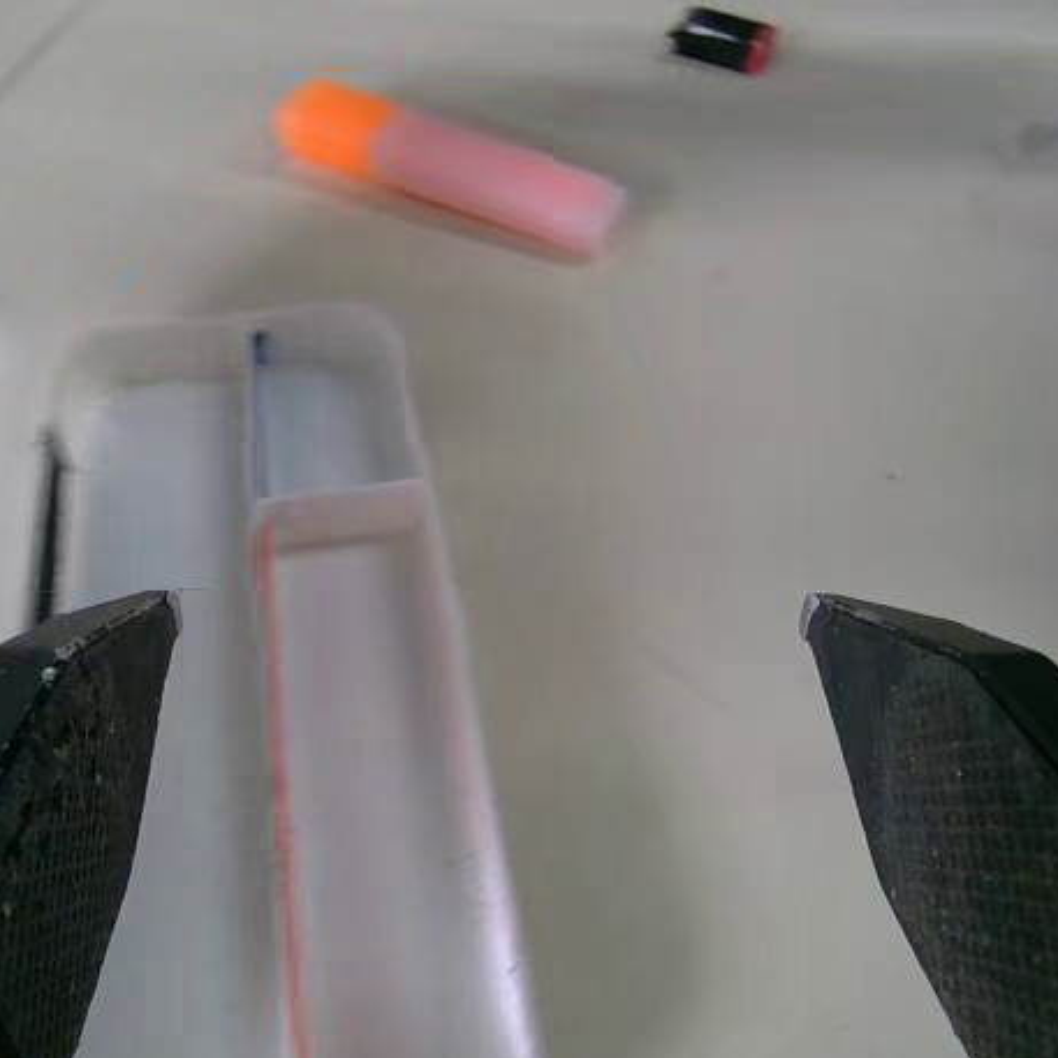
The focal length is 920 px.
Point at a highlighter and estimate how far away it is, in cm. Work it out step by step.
Location: (336, 126)
Opposite edges: (279, 109), (615, 221)
Size in the image = sqrt((615 - 279)**2 + (221 - 109)**2) = 354 px
True size ~ 11.1 cm
Depth = focal length * true size / size in the image = 920 * 11.1 / 354 = 28.8 cm
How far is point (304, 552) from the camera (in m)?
0.202
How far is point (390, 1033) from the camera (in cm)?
14.7
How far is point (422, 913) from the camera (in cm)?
15.7
